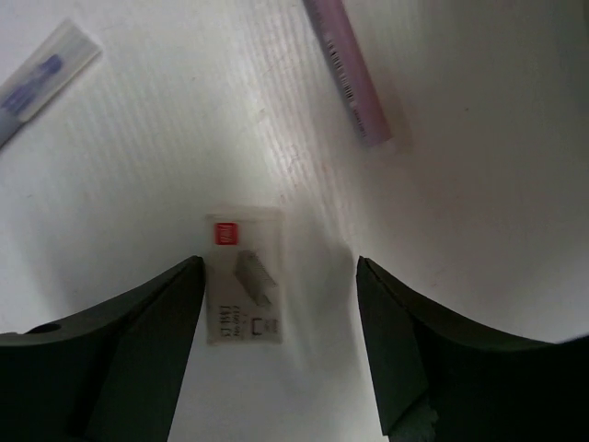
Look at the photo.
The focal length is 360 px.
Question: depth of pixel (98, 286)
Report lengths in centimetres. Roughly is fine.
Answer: Around 15 centimetres.

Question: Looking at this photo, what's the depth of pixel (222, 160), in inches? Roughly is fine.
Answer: I'd estimate 6 inches.

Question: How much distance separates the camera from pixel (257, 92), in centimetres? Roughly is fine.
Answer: Approximately 14 centimetres.

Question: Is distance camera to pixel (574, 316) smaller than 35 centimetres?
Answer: Yes.

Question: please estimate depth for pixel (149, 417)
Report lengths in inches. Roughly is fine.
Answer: 4 inches.

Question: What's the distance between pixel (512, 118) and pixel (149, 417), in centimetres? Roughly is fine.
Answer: It comes to 18 centimetres.

